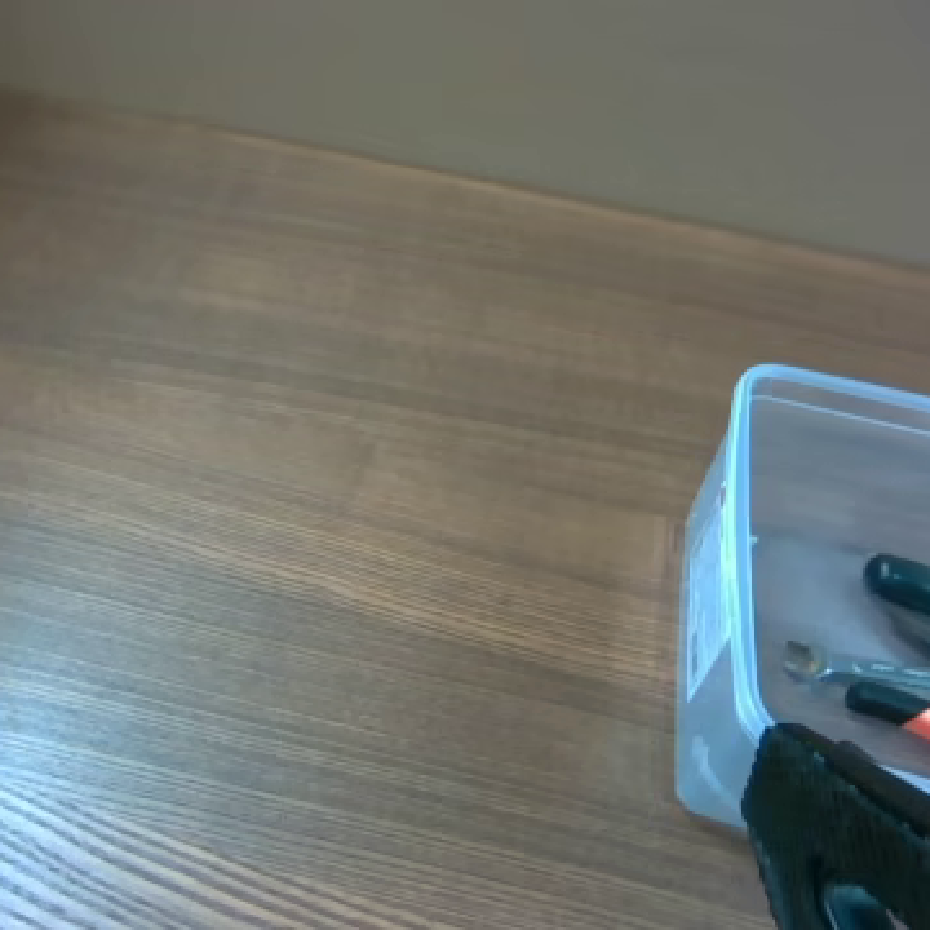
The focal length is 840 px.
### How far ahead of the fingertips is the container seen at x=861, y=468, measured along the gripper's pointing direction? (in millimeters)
280

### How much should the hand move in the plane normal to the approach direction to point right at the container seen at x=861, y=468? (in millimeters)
right 236; down 100

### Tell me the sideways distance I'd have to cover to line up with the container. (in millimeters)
right 236

